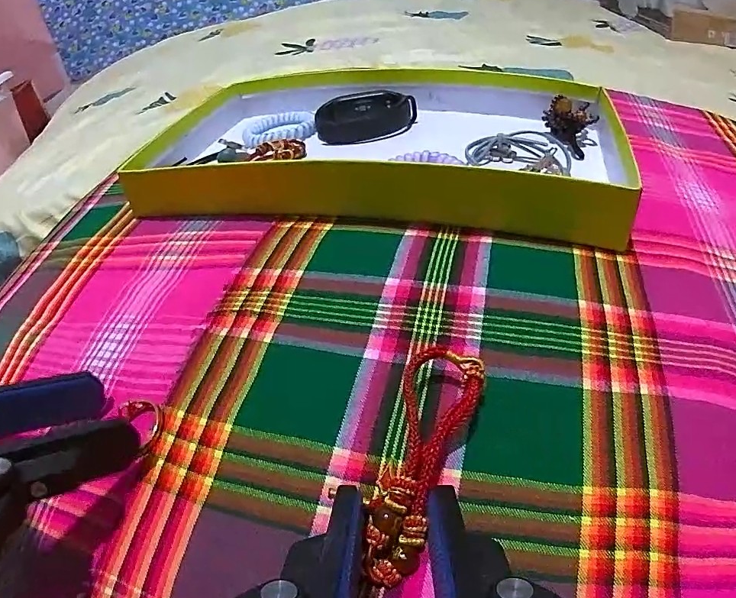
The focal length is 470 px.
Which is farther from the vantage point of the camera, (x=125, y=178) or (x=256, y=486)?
(x=125, y=178)

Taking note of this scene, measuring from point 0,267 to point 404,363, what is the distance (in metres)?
0.630

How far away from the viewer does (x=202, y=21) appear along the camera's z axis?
1.188 m

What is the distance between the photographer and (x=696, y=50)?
2.932 feet

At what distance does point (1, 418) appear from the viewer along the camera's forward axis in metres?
0.127

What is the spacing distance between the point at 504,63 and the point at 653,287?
24.55 inches

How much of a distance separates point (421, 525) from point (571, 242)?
0.144 meters

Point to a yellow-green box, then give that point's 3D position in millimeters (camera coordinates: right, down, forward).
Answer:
(379, 196), at (5, -47, 213)

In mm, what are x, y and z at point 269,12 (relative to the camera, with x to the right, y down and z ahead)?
(-296, -873, 1203)

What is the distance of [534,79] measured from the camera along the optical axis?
0.284m

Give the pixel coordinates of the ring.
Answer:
(140, 408)

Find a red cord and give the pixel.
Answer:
(394,534)

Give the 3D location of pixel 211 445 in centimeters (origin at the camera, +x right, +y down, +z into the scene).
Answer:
(-5.2, 4.7, 14.4)

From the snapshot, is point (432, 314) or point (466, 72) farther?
point (466, 72)

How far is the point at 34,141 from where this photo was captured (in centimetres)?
85.6

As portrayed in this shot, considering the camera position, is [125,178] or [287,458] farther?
[125,178]

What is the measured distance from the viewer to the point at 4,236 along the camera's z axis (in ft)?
1.647

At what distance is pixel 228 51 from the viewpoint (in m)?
0.943

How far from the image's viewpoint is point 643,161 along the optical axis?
0.253 metres
